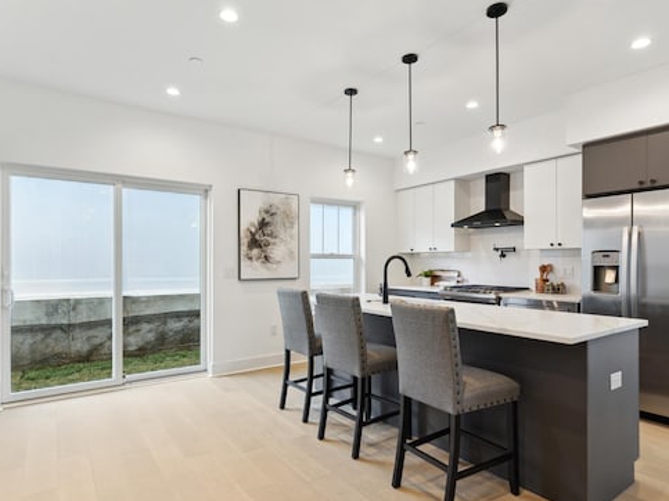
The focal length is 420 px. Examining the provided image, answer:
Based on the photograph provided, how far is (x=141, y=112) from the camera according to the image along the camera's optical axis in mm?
4167

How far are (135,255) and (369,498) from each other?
328cm

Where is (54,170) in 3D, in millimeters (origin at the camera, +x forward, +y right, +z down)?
(3819, -2528, -717)

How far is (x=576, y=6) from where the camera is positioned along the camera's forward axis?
2.45 meters

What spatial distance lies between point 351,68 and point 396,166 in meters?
2.90

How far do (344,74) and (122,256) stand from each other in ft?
8.96

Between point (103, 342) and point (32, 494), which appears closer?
point (32, 494)

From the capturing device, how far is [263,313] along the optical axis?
485cm

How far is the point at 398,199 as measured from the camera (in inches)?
241

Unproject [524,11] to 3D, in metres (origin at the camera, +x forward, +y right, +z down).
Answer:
(2.50, 1.13, -1.42)

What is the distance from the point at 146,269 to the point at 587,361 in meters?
3.93

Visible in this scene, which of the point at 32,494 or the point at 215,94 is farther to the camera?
the point at 215,94

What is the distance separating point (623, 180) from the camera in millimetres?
3417

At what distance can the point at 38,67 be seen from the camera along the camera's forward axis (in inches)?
130

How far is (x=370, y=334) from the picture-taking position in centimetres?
333

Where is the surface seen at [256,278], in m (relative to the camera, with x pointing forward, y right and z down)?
(4.79, -0.88, 0.33)

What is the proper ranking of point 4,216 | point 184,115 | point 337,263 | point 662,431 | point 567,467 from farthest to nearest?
point 337,263, point 184,115, point 4,216, point 662,431, point 567,467

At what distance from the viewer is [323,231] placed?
18.2 feet

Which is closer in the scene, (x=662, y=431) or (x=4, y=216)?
(x=662, y=431)

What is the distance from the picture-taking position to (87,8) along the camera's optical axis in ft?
8.38

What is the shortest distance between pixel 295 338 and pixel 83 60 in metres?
2.68

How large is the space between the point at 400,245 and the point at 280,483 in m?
4.18

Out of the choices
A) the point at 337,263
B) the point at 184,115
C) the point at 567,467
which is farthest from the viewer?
the point at 337,263
